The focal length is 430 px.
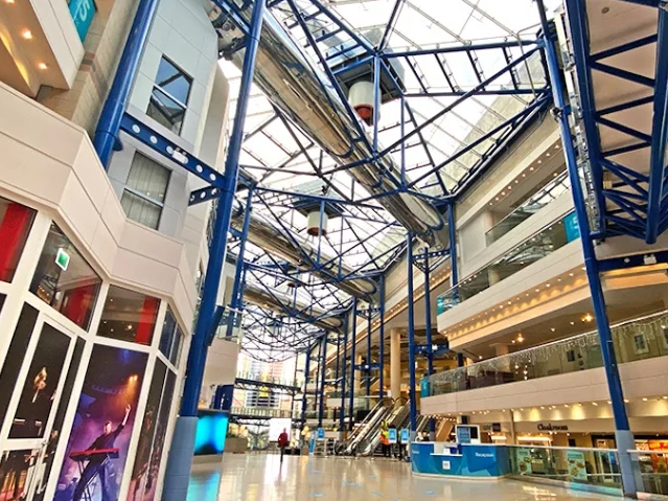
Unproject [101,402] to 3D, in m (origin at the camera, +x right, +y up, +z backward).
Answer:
(-3.05, -2.02, -6.13)

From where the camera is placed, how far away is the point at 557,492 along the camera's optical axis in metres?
11.4

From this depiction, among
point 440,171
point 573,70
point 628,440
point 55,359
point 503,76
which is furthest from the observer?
point 440,171

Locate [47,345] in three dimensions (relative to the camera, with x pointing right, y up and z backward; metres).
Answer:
(-3.03, -1.02, -4.98)

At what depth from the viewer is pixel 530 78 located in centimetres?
1902

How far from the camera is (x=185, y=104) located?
10.7 meters

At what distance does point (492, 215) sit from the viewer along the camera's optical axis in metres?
24.9

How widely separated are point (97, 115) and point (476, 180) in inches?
846

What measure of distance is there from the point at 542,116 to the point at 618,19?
50.8ft

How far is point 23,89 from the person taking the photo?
6.69 metres

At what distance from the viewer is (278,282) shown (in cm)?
4318

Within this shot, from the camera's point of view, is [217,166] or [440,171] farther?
[440,171]

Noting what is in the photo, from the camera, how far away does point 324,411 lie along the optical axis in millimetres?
49591

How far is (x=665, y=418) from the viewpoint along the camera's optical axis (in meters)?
13.5

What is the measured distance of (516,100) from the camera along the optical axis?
21.5 metres

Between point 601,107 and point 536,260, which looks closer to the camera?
point 601,107

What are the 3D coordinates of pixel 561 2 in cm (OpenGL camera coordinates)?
(328, 354, -584)

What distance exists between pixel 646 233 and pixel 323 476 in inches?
525

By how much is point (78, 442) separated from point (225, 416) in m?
26.1

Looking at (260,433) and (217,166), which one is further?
(260,433)

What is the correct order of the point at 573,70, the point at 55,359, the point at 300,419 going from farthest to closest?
the point at 300,419, the point at 573,70, the point at 55,359

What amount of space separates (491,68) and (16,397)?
21705mm

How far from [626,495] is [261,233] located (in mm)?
24923
